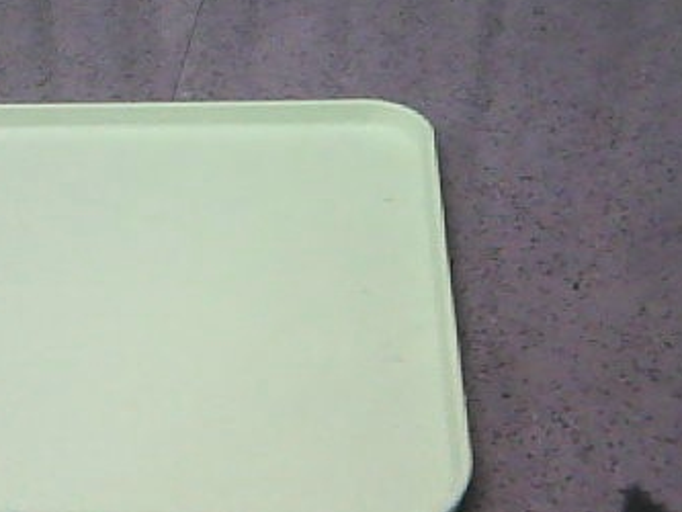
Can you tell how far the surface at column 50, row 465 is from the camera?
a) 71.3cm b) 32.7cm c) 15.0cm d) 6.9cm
b)

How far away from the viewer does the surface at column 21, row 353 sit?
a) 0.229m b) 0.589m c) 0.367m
c)

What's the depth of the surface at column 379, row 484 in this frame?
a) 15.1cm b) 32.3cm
b)

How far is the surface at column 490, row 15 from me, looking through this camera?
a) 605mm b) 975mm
a)

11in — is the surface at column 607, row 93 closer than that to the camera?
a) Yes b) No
b)

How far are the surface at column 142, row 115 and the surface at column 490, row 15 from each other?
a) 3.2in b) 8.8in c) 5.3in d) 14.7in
b)

